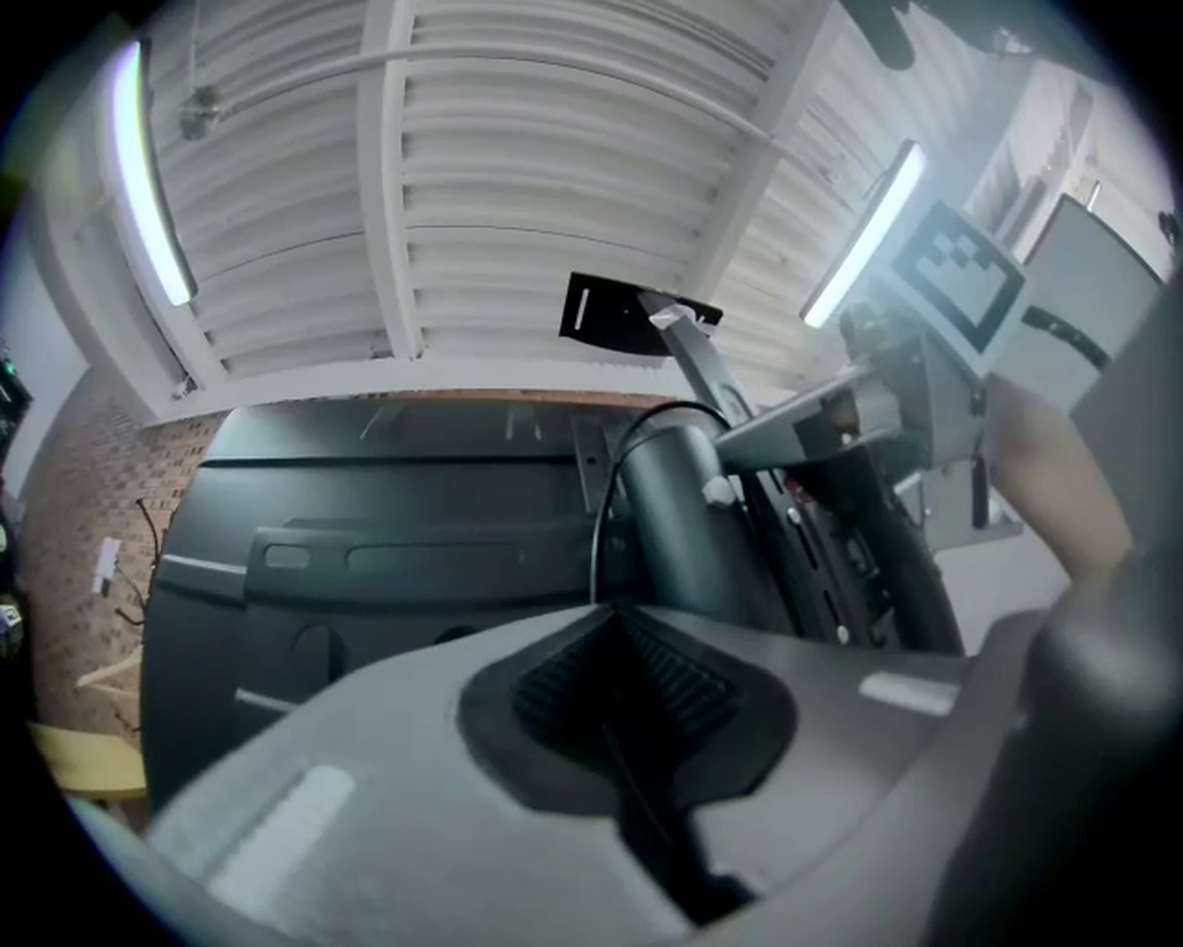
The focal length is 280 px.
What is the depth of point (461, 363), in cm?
129.8
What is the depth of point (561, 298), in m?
1.302
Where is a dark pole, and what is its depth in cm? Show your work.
Position in the image: (688, 537)
Edge pixels: (645, 563), (746, 520)
Size in pixels = sqrt((746 - 645)**2 + (563 - 520)**2) = 110 px
Physical size ~ 4.8 cm
Distance = focal length * physical size / size in pixels = 280 * 4.8 / 110 = 12.2 cm
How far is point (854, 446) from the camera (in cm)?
9.9
